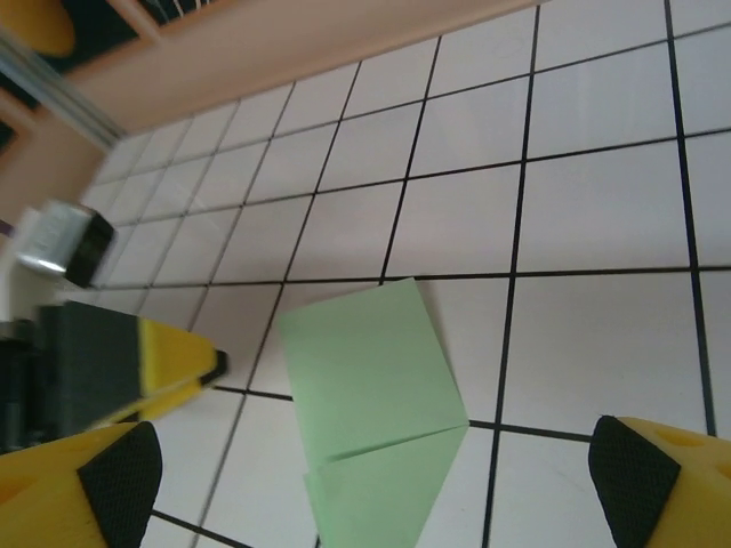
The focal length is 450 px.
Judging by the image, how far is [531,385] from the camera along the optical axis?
0.854ft

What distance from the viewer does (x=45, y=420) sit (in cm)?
19.5

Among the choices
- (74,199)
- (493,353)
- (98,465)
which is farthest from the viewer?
(74,199)

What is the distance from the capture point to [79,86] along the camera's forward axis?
737 millimetres

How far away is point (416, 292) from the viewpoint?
0.33 meters

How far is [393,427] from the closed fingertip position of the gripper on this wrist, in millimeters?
204

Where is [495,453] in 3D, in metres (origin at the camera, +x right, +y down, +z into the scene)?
(0.073, 0.098, 0.251)

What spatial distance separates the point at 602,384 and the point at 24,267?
1.034 ft

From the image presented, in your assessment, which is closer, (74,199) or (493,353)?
(493,353)

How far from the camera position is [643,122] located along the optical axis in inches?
12.25

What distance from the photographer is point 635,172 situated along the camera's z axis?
11.63 inches

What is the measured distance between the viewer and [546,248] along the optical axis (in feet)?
0.98

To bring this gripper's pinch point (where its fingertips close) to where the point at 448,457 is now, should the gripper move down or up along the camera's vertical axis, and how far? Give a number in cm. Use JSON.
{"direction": "down", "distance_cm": 7.0}

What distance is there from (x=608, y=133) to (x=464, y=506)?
270mm

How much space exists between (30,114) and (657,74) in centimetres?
86.1

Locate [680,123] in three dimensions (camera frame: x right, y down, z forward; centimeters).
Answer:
(21.0, -10.3, 29.8)

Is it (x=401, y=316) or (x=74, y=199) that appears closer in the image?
(x=401, y=316)

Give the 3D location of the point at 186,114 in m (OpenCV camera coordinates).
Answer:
(-0.279, -0.257, 0.701)

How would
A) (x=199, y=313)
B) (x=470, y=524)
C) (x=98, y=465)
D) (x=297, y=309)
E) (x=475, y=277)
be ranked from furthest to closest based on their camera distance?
1. (x=199, y=313)
2. (x=297, y=309)
3. (x=475, y=277)
4. (x=470, y=524)
5. (x=98, y=465)

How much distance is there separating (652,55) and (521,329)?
0.24 m

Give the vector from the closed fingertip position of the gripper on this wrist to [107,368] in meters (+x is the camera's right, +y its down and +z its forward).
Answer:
(-0.114, 0.005, 0.102)

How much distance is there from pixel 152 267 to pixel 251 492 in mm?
313

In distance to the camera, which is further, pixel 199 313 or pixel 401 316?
pixel 199 313

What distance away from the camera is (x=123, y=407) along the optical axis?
193 mm

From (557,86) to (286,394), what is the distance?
0.33 m

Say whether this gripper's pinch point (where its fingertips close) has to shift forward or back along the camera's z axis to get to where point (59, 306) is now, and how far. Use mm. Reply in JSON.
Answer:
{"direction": "forward", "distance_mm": 106}

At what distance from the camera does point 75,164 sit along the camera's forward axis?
77.1 cm
